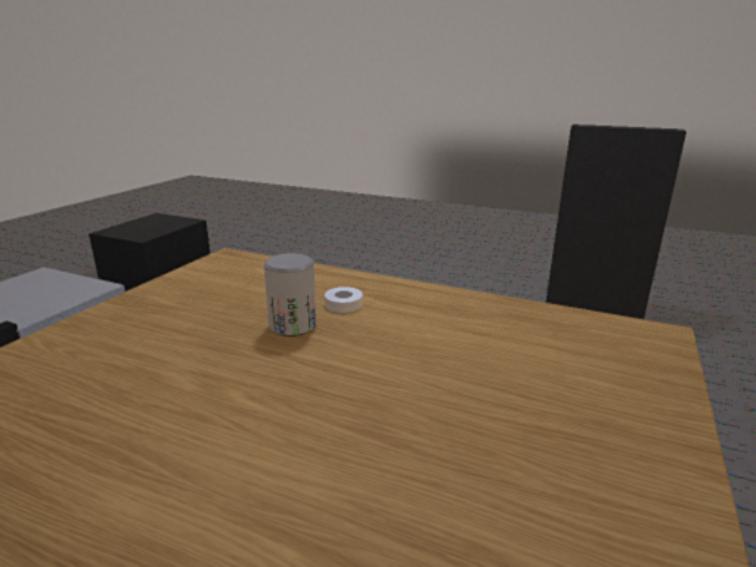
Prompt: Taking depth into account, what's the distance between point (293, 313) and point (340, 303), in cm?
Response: 11

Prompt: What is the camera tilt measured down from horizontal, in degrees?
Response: 23

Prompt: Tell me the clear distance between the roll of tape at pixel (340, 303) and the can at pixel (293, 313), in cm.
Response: 4

